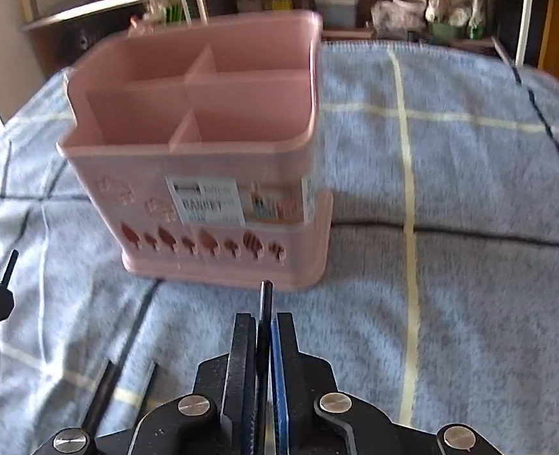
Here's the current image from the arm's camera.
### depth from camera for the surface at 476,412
17.9 centimetres

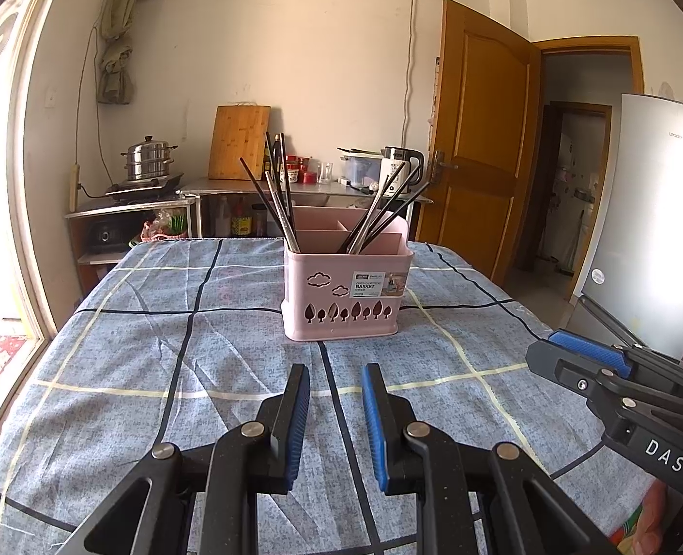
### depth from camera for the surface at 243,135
146.5 centimetres

